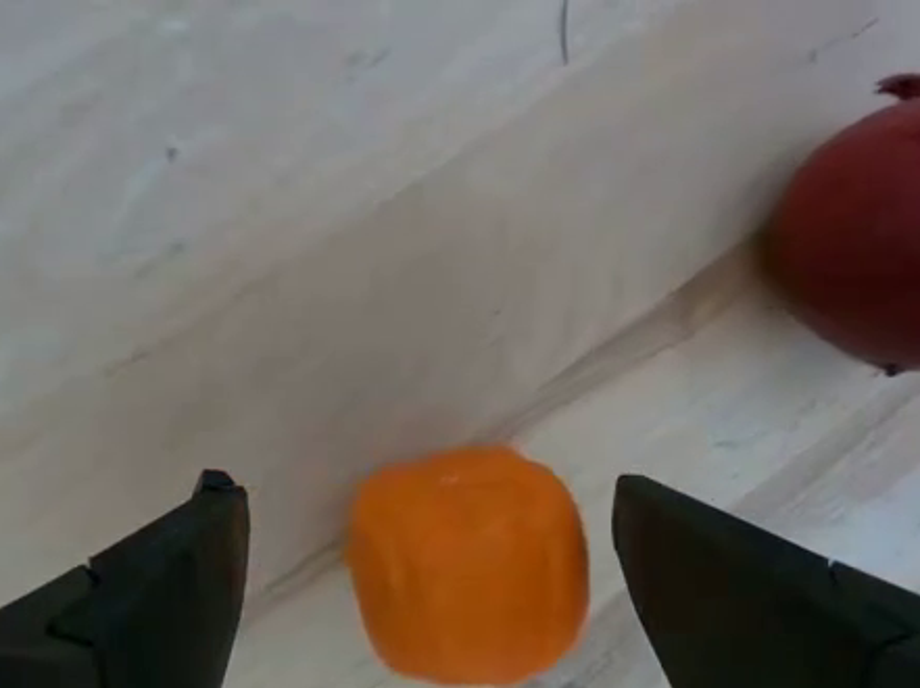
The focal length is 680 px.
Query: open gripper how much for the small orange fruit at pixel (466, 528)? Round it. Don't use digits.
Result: four centimetres
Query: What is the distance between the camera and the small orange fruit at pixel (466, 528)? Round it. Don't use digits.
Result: ten centimetres
